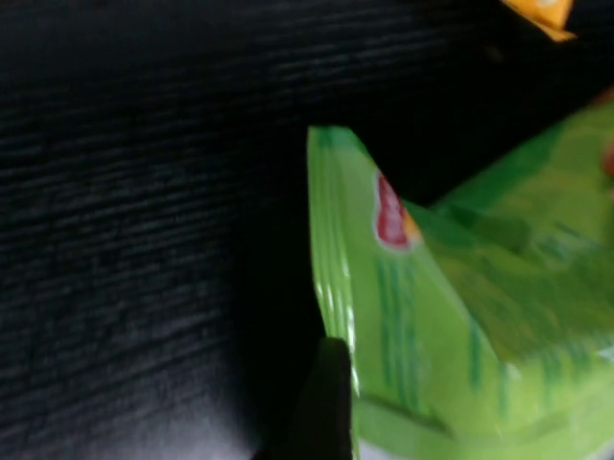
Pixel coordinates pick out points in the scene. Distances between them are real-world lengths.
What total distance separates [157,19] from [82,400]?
125 mm

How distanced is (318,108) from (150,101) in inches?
2.29

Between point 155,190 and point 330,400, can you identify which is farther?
point 155,190

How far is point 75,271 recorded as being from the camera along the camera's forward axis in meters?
0.184

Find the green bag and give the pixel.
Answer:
[452,325]

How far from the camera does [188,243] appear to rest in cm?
19.5

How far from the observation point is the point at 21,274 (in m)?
0.179

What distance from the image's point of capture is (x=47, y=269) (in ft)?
0.595

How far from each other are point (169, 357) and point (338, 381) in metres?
0.116

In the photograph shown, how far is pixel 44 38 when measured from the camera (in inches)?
7.01

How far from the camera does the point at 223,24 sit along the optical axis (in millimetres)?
195

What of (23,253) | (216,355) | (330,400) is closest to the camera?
(330,400)

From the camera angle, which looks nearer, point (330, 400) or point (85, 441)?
point (330, 400)

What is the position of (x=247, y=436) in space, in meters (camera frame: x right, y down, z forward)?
(-0.020, 0.070, 0.205)

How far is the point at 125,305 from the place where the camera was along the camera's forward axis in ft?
0.622

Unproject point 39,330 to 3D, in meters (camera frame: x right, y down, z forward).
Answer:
(-0.082, 0.029, 0.182)

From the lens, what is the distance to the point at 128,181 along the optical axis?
188 mm
